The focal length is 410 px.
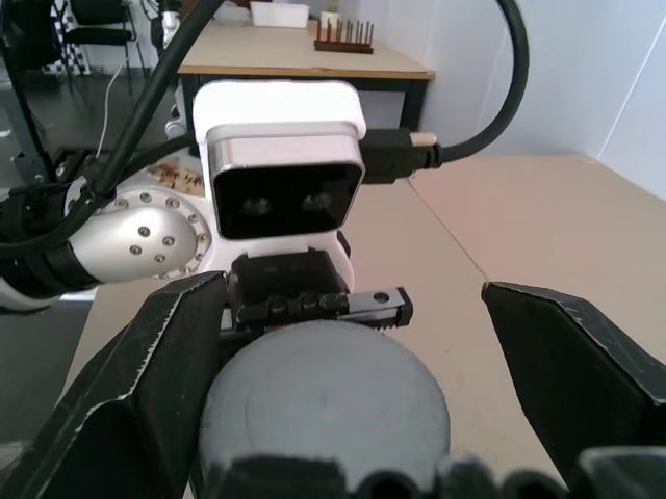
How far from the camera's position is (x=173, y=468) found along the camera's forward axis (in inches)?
2.52

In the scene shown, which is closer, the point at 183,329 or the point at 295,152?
the point at 183,329

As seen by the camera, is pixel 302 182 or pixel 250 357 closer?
pixel 250 357

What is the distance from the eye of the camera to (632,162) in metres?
0.708

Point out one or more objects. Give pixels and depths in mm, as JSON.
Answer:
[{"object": "lid", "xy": [324, 406], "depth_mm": 76}]

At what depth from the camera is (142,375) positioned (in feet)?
0.194

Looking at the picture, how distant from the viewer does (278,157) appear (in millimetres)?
105

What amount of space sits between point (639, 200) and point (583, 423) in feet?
2.444

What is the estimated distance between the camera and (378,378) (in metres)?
0.081

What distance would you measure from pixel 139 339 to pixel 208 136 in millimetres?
60

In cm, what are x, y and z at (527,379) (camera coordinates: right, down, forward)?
(4.0, 2.7, 8.4)

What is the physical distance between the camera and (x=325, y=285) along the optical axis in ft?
0.452

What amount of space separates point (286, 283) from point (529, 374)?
0.079 meters

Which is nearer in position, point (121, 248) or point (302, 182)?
point (302, 182)

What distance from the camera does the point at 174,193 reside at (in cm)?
19.8

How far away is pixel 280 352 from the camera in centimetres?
8.5

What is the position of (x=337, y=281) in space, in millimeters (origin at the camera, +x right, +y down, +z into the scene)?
(3, 11, 139)
